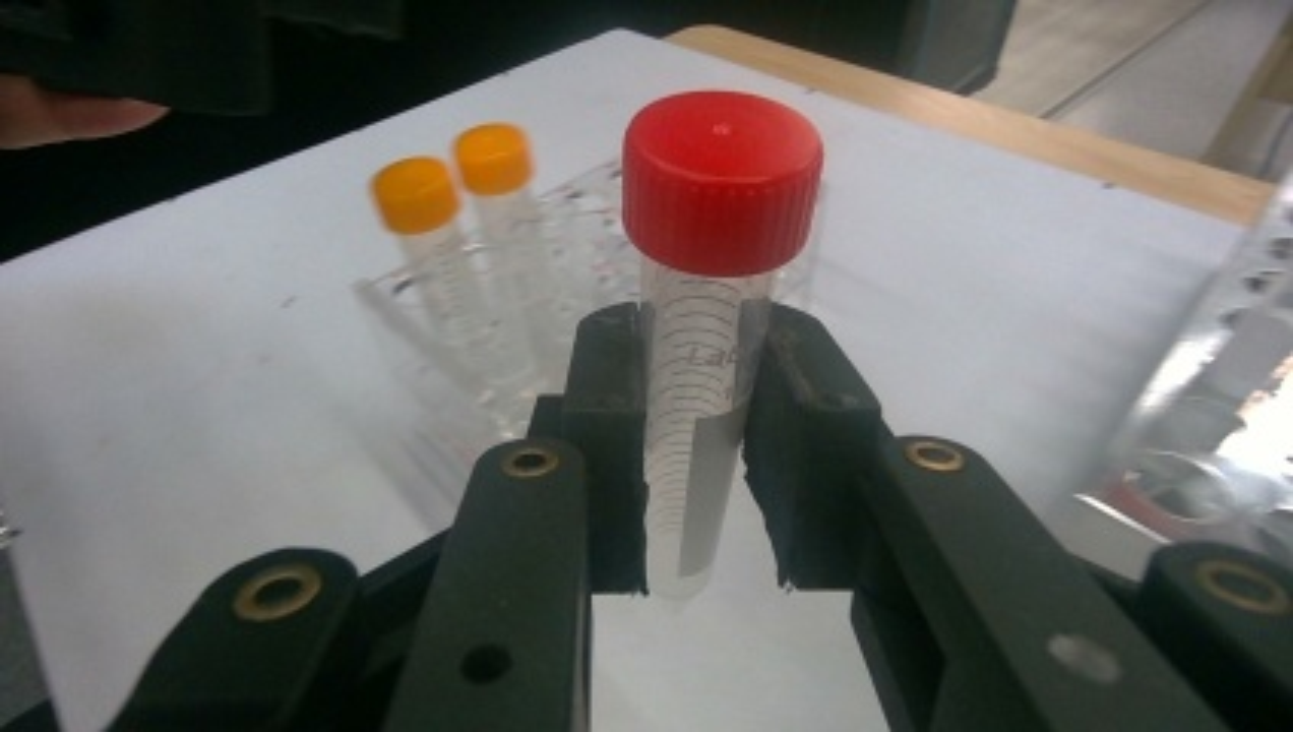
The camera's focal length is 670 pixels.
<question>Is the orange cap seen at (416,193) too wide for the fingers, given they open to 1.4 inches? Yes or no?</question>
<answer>No</answer>
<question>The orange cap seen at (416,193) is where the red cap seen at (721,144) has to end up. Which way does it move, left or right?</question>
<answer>left</answer>
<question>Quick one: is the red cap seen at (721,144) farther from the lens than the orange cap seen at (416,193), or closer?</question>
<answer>closer</answer>
